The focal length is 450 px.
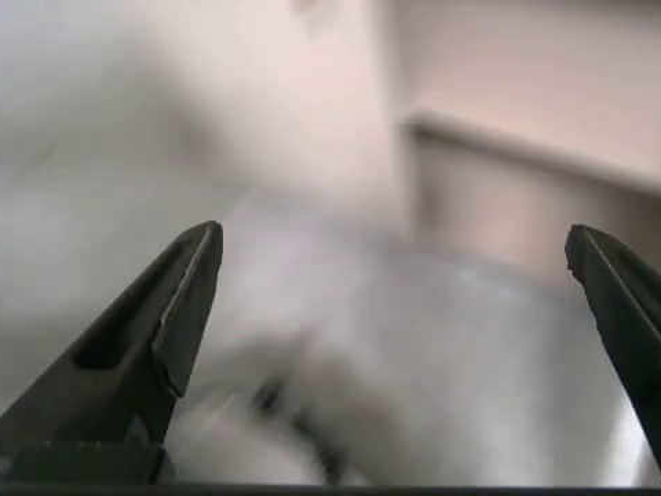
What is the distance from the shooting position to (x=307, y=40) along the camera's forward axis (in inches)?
16.97

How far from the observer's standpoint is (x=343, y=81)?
0.456 meters

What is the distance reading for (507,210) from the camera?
698 millimetres

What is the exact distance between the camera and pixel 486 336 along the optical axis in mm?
732

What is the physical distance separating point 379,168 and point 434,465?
447 mm

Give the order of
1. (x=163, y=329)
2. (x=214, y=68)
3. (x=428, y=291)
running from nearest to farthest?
(x=163, y=329) < (x=214, y=68) < (x=428, y=291)

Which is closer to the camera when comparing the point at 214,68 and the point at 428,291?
the point at 214,68

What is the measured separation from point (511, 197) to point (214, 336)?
589 millimetres

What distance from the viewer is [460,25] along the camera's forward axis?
19.92 inches

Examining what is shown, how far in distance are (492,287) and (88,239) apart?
688 mm

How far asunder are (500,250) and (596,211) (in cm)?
15.5

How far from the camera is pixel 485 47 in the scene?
48.7cm

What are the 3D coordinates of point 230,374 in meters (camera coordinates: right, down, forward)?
(-0.178, 0.227, 0.831)

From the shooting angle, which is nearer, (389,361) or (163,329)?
(163,329)

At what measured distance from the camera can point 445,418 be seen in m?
0.694

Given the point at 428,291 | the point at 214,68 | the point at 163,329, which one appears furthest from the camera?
the point at 428,291

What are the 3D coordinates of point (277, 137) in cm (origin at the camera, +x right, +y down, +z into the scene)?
(-7.2, -15.3, 63.1)

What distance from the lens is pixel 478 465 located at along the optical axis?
0.652m

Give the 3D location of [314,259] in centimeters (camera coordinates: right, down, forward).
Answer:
(-2.9, 2.2, 87.7)

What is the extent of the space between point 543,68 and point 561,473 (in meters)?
0.543

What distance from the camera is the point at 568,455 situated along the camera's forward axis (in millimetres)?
625

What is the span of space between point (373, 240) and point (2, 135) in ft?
1.904
